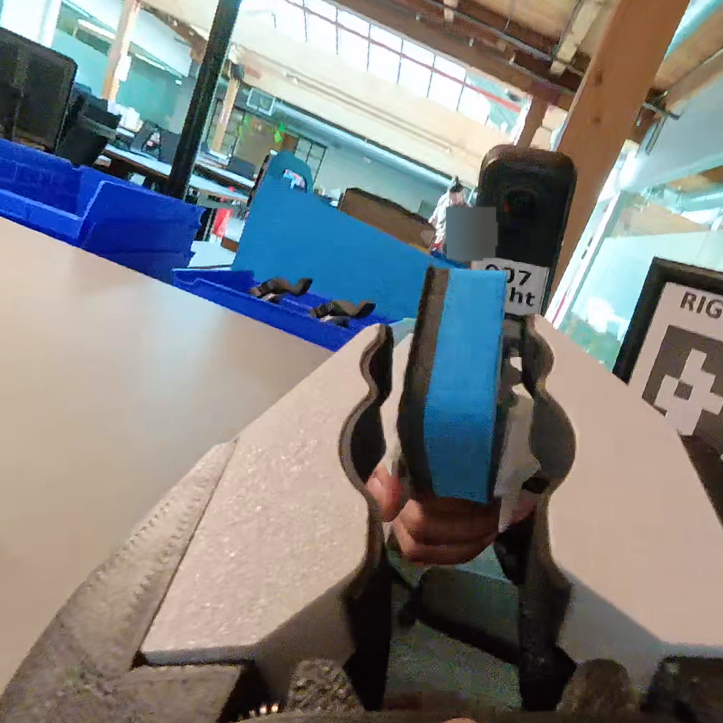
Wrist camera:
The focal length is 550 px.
What is the distance between the camera and pixel (468, 445)? 0.125 m
Which sits closer to the camera, pixel (267, 466) or pixel (146, 185), in this frame? Pixel (267, 466)
From where this photo was taken, how far away is pixel (367, 336)? 0.124 m
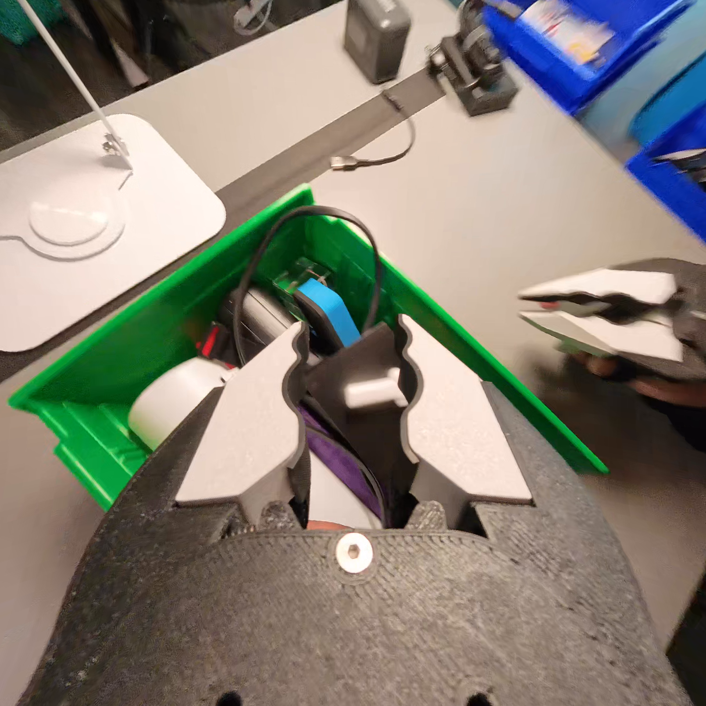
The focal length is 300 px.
What is the distance between the camera and pixel (449, 8)? 0.429 m
Which sits closer to the camera, pixel (408, 415) or pixel (652, 694), in this frame? Pixel (652, 694)
From where this photo was taken, how far away is pixel (173, 463)? 0.070 m
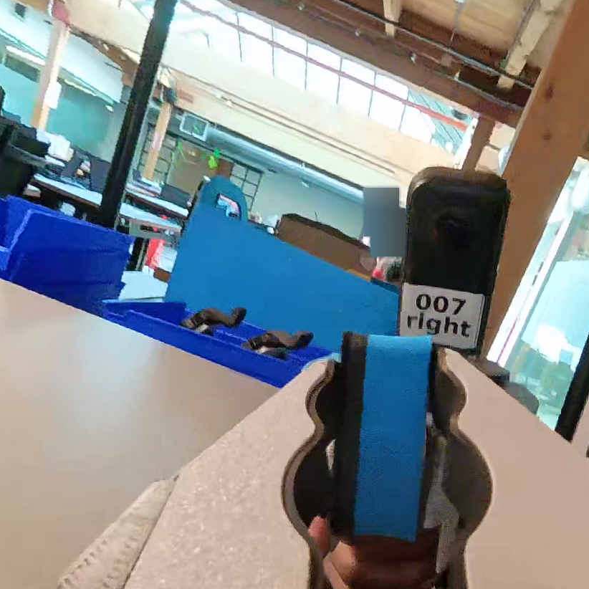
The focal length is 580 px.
What is the distance between the camera and pixel (458, 256)? 0.261 m
Which sits closer to the camera, pixel (564, 539) or pixel (325, 400), in this frame? Pixel (564, 539)
From where this photo was taken, how far away is pixel (552, 145)? 1.653 m
